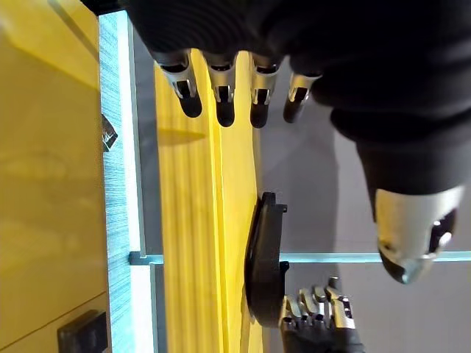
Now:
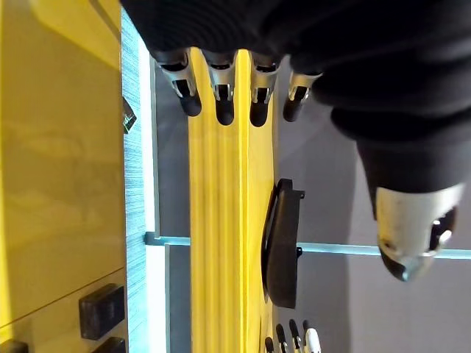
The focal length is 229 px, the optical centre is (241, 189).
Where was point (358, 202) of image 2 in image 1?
[342, 211]
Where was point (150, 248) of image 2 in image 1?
[135, 268]
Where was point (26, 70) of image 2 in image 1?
out of view
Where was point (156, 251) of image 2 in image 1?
[141, 272]
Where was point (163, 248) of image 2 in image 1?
[148, 267]
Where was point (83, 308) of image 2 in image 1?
[62, 338]
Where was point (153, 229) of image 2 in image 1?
[138, 248]
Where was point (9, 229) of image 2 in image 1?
out of view
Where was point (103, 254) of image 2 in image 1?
[83, 278]
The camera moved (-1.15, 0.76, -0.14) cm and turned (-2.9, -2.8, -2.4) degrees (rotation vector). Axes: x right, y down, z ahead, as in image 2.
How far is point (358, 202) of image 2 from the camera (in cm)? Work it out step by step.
Same point in image 1: (342, 211)
Lens distortion: small
Corrected for the turn = (342, 211) rotated by (2.9, 2.8, 2.4) degrees = (354, 204)
Shift in x = 354 - 358 = -4 px, too small to triangulate
Depth ~ 77.1 cm
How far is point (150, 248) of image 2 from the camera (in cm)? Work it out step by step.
Same point in image 1: (135, 268)
Lens distortion: small
Corrected for the turn = (135, 268) rotated by (2.9, 2.8, 2.4) degrees = (147, 250)
Shift in x = 147 - 150 = -3 px, too small to triangulate
Depth ~ 90.2 cm
